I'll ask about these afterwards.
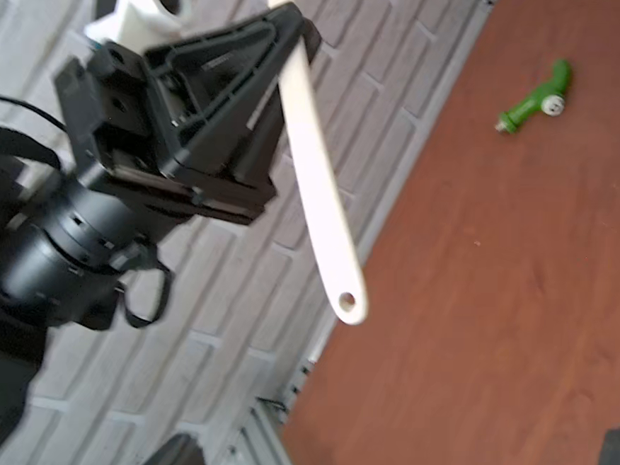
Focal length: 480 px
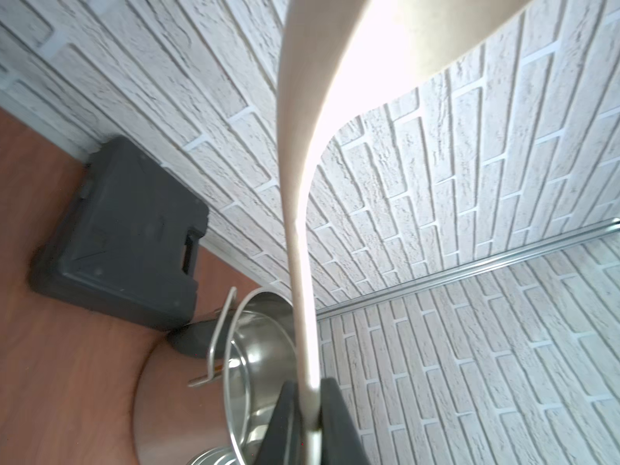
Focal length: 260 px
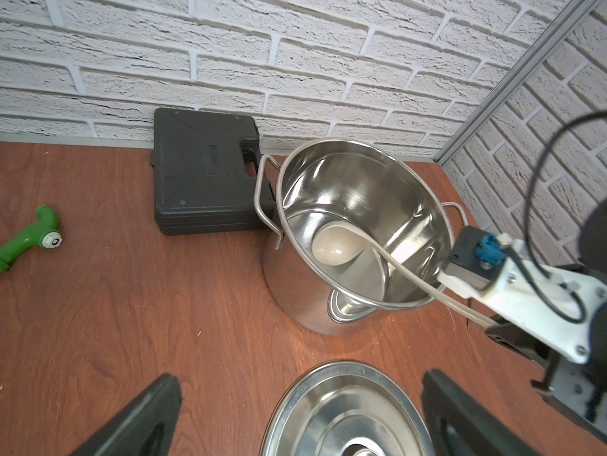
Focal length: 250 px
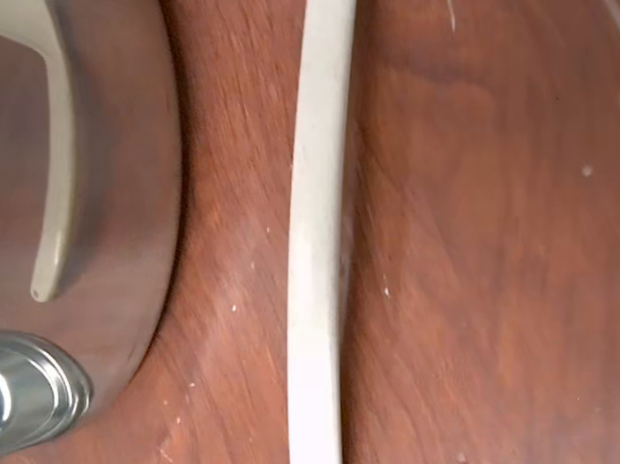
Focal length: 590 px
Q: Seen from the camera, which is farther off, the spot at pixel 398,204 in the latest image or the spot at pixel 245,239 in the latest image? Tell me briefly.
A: The spot at pixel 245,239 in the latest image is deeper.
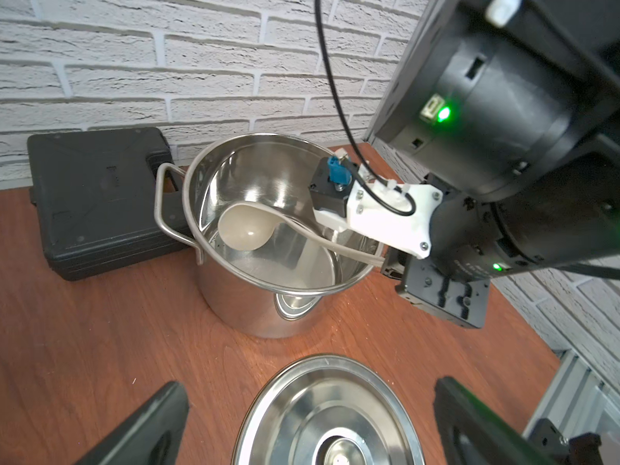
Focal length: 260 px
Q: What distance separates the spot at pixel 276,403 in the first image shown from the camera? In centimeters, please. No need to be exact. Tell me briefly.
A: Maybe 78 centimeters.
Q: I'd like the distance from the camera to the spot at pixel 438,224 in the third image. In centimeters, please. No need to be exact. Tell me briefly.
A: Roughly 39 centimeters from the viewpoint.
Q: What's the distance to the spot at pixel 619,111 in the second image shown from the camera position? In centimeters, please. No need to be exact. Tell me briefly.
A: I'd estimate 47 centimeters.
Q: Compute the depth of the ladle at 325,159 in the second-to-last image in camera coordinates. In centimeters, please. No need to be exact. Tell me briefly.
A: That's 17 centimeters.
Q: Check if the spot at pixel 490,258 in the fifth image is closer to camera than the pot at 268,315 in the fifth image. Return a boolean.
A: true
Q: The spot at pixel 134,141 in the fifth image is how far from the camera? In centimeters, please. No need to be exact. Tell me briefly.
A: Roughly 45 centimeters.
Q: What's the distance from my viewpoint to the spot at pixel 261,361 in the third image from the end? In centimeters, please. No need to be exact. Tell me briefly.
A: It's roughly 36 centimeters from the lens.
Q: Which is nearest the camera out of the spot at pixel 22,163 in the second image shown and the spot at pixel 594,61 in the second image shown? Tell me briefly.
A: The spot at pixel 22,163 in the second image shown.
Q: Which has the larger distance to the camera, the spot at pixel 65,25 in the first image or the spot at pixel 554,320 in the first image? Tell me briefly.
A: That's the spot at pixel 65,25 in the first image.
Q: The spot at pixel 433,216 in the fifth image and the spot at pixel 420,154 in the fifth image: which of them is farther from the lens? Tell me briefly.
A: The farther one is the spot at pixel 433,216 in the fifth image.
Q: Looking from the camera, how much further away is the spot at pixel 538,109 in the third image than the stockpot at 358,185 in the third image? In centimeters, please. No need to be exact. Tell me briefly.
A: Estimated 13 centimeters.
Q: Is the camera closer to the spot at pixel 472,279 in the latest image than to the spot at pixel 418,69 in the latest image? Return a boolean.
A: false
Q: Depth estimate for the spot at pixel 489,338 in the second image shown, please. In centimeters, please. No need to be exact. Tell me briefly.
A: Maybe 72 centimeters.
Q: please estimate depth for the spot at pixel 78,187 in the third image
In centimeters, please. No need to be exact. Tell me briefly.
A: Depth: 42 centimeters.
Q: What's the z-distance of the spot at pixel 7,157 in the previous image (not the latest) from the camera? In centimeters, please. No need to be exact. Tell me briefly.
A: 18 centimeters from the camera.
